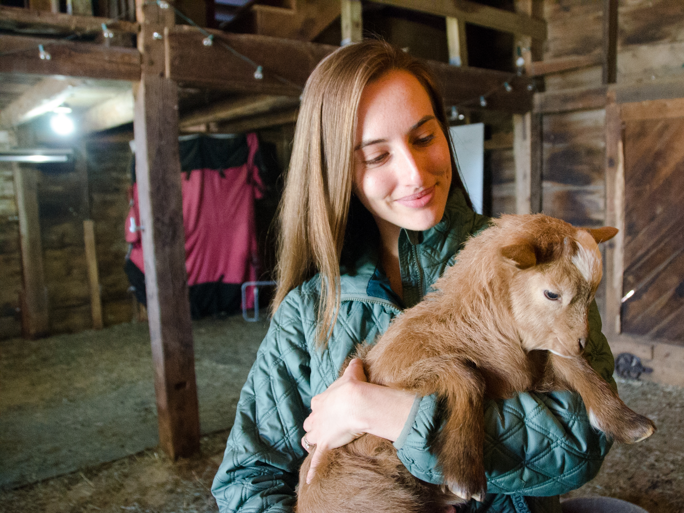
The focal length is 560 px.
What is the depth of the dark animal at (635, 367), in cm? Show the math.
Edges: (614, 369), (653, 369)
Physical size ≈ 35.8 cm
Apparent size = 653 − 614 = 39 px
Depth = focal length × physical size ÷ apparent size = 560 × 35.8 ÷ 39 = 514.1 cm
